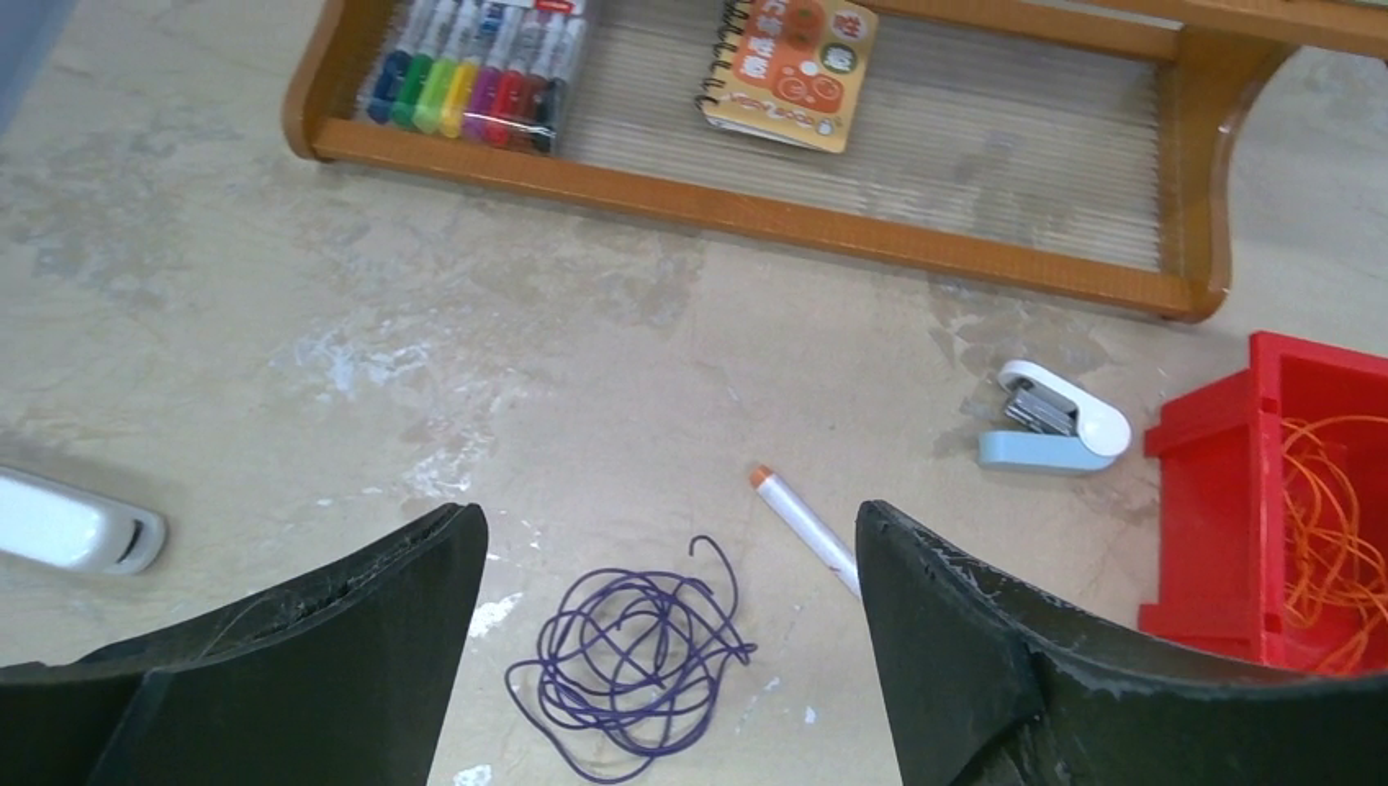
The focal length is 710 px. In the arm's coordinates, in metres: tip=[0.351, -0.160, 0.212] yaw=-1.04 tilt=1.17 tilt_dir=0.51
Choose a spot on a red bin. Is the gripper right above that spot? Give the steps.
Red bin: at (1308, 380)
Going straight down, the gripper lands at: (663, 591)
Offset right in the image ~ 0.282 m
Offset up in the image ~ 0.085 m
Image right, in the arm's axes = (cos(yaw), sin(yaw)) = (cos(-1.04), sin(-1.04)) = (0.506, -0.862)
Image up, in the arm's axes = (-sin(yaw), cos(yaw)) = (0.862, 0.506)
Move = offset right * image right + offset up * image up = 0.282 * (0.506, -0.862) + 0.085 * (0.862, 0.506) = (0.216, -0.200) m
New position = tip + move = (0.351, -0.160) + (0.216, -0.200) = (0.567, -0.360) m
Length of the move = sqrt(0.216**2 + (-0.200)**2) = 0.294 m
Lined up (within 0.02 m)? 0.294 >= 0.02, so no
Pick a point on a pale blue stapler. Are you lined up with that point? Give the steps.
Pale blue stapler: at (1077, 438)
Going straight down, the gripper lands at: (663, 591)
Offset right in the image ~ 0.199 m
Offset up in the image ~ 0.070 m
Image right, in the arm's axes = (cos(yaw), sin(yaw)) = (cos(-1.04), sin(-1.04)) = (0.506, -0.862)
Image up, in the arm's axes = (-sin(yaw), cos(yaw)) = (0.862, 0.506)
Move = offset right * image right + offset up * image up = 0.199 * (0.506, -0.862) + 0.070 * (0.862, 0.506) = (0.161, -0.136) m
New position = tip + move = (0.351, -0.160) + (0.161, -0.136) = (0.512, -0.296) m
Length of the move = sqrt(0.161**2 + (-0.136)**2) = 0.211 m
Lined up (within 0.02 m)? 0.211 >= 0.02, so no
